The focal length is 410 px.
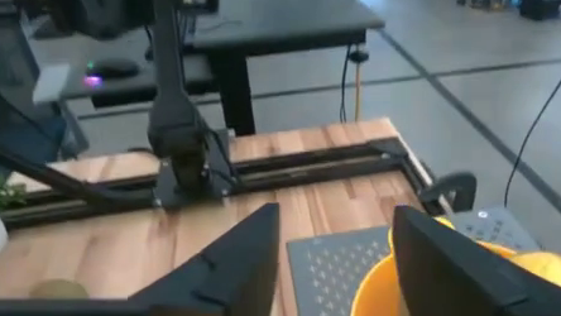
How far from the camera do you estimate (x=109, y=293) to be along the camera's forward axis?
569 millimetres

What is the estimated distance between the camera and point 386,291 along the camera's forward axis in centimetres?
27.1

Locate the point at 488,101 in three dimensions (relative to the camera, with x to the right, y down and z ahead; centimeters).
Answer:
(136.7, -36.9, 260.0)

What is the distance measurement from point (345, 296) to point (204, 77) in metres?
0.759

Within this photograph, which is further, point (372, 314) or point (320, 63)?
point (320, 63)

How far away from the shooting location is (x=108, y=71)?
1019mm

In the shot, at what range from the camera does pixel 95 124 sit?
281.9cm

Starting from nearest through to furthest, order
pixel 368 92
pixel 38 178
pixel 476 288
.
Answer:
pixel 476 288 < pixel 38 178 < pixel 368 92

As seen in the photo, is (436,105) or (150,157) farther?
(436,105)

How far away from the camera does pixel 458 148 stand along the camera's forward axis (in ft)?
7.275

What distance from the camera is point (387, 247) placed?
0.389 meters

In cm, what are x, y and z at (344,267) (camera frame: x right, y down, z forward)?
(5.9, 10.0, 37.5)

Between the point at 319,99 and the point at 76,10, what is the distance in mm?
2607

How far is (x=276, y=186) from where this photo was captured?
0.717 meters

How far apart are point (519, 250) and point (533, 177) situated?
1908mm

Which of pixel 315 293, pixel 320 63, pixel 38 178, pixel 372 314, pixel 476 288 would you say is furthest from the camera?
pixel 320 63

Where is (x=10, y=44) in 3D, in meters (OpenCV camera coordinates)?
(-0.977, -0.412, 1.537)

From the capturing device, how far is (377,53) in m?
3.420

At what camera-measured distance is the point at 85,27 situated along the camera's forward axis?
30.5 centimetres

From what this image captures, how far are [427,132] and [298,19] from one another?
159.7 centimetres

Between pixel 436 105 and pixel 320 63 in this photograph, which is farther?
pixel 320 63

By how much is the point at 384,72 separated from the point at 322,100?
0.631m

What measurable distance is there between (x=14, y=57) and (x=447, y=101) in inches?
92.80
